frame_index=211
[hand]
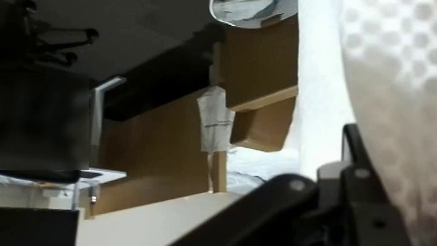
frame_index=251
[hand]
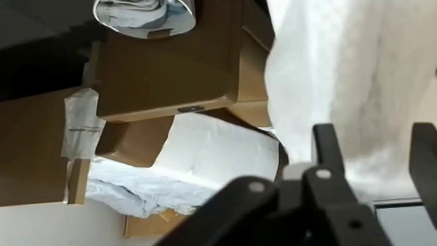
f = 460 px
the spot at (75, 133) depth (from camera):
2.7 m
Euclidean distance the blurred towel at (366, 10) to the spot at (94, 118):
2.6 m
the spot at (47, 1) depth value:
2.5 m
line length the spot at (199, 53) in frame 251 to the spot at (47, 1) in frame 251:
0.9 m
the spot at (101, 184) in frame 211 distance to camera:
3.5 m
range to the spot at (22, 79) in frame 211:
2.8 m
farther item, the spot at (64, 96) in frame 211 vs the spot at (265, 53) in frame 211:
The spot at (64, 96) in frame 211
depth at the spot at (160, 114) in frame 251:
2.1 m
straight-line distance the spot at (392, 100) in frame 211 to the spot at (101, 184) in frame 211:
3.6 m
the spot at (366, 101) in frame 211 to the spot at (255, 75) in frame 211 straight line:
2.1 m
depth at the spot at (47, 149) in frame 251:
2.8 m
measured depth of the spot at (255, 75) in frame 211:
2.2 m
